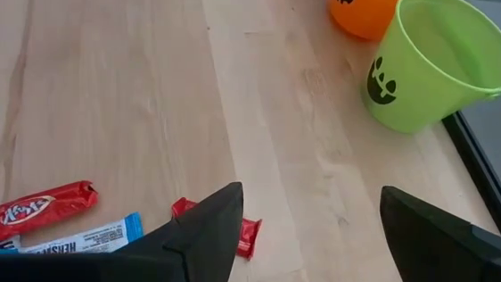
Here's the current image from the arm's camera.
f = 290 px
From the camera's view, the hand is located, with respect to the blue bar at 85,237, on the right.
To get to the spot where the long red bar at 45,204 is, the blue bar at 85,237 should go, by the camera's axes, 28 millimeters left, 27 millimeters up and 5 millimeters back.
